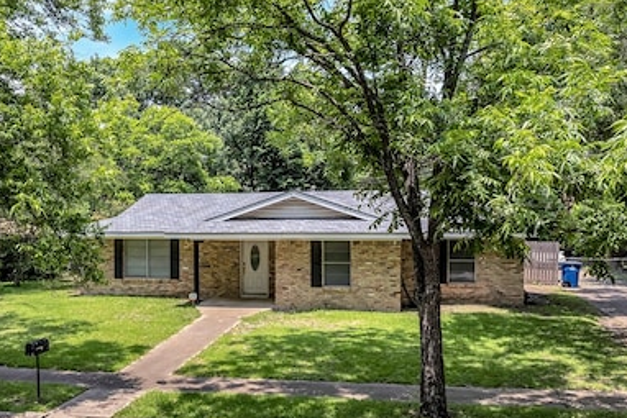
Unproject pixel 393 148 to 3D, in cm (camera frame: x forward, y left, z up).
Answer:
(833, -100, 77)

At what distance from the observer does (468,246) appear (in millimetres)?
7760

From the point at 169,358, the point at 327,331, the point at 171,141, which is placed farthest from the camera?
the point at 171,141

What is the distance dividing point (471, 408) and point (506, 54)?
492cm

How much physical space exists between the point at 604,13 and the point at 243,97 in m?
5.53

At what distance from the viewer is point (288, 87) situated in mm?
9883

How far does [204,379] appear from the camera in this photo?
36.1 ft

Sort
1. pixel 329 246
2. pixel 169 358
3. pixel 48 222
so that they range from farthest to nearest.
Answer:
pixel 329 246 → pixel 169 358 → pixel 48 222

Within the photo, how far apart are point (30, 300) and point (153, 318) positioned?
21.9ft

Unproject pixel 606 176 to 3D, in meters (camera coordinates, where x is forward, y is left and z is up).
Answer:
(6.09, -2.63, 0.29)

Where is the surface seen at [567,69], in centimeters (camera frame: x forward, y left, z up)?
(769, -288, 159)

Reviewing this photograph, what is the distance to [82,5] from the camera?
14.4 meters

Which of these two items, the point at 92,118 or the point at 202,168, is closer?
the point at 92,118

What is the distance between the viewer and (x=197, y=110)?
1557 inches

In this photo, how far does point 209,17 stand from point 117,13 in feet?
5.67

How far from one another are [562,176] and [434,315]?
297 cm

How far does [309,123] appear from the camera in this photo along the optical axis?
1101 centimetres

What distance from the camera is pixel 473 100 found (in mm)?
8328

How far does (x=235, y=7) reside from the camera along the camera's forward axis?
7.97m

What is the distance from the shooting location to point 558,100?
7206 millimetres

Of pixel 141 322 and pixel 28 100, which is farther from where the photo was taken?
pixel 141 322

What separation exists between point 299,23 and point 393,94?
1.66m
